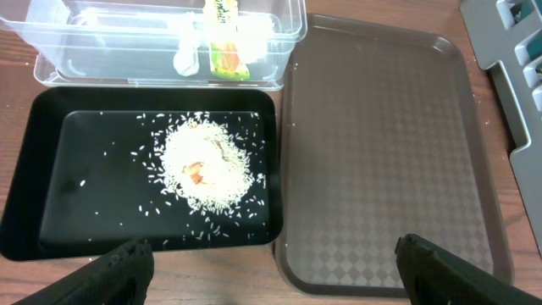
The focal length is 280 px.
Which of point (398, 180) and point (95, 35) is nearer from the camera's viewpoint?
point (95, 35)

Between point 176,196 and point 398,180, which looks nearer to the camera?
point 176,196

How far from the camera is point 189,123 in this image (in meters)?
0.36

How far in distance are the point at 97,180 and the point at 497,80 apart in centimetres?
60.4

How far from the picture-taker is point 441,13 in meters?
0.50

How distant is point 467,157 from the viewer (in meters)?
0.40

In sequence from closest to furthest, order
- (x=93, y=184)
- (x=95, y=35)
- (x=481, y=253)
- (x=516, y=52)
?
(x=95, y=35), (x=93, y=184), (x=481, y=253), (x=516, y=52)

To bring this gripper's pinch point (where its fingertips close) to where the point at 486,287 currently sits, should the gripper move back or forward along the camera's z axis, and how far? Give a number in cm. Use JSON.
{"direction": "back", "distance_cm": 3.6}

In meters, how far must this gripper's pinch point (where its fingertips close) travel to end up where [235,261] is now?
0.24

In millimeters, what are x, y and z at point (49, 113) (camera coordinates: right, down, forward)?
(-262, -47, 319)

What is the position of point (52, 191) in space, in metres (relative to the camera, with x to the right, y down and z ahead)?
(-0.248, 0.044, 0.304)

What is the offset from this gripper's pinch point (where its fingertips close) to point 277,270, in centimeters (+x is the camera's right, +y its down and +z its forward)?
(0.5, 10.1, 21.8)

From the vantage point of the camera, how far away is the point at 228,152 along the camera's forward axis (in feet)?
1.14

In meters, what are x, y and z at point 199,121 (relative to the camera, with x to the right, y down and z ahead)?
(-0.096, -0.041, 0.358)

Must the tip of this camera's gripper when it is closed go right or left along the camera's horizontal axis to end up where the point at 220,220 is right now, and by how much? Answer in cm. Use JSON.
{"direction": "left", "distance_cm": 6.0}

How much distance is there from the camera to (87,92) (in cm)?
32.8

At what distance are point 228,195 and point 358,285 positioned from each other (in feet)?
0.61

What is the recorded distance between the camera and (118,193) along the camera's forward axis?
314 millimetres

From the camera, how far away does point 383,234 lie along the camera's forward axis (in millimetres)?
342

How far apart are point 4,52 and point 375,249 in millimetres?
543

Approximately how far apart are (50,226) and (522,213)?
59.5cm

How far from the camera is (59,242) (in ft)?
0.95

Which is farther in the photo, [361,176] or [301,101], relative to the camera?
[301,101]

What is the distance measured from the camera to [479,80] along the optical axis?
0.46 meters

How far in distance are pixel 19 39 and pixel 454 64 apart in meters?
0.66

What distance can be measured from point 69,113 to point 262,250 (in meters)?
0.29

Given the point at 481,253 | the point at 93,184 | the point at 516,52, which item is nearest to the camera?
the point at 93,184
